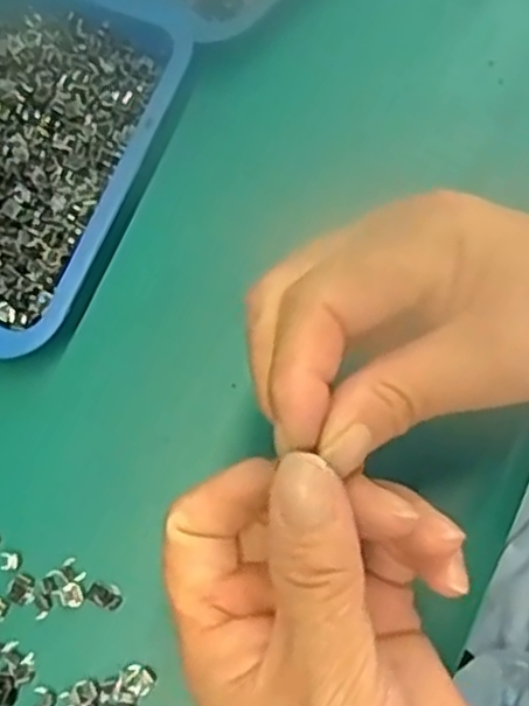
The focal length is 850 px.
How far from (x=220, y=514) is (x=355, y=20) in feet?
0.72

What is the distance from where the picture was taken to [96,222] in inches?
12.76

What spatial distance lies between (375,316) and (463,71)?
7.07 inches

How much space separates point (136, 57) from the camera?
349 mm

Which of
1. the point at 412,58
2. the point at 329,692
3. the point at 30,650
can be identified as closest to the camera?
the point at 329,692

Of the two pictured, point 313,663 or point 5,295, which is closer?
point 313,663

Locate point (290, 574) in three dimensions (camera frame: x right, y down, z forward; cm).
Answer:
(0.6, 5.4, 20.8)

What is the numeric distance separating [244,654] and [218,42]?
23.6 centimetres

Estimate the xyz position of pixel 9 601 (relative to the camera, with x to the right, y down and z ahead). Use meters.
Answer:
(-0.094, 0.091, 0.305)

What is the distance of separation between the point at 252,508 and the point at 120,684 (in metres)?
0.11

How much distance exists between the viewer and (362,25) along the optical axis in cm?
35.0

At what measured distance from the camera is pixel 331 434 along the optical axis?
0.718 ft

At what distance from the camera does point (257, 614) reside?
0.747ft

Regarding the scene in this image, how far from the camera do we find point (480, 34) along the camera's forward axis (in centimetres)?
35.8

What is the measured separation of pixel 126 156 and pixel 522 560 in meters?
0.29

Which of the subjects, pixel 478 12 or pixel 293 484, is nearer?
pixel 293 484

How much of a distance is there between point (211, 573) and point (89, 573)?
9.7 cm

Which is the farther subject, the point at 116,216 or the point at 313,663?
the point at 116,216

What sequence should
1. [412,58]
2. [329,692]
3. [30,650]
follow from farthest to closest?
[412,58]
[30,650]
[329,692]

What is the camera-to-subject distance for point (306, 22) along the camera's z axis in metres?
0.35

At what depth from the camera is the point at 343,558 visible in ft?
0.68

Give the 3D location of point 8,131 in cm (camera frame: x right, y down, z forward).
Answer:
(-10.3, -8.9, 33.4)

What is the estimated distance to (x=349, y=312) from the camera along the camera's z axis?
0.717ft
